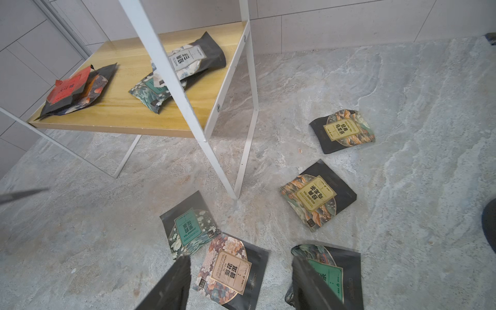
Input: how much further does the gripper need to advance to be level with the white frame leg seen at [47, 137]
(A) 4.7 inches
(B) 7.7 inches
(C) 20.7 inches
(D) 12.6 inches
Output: B
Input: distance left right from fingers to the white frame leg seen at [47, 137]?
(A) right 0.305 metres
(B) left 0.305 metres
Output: B
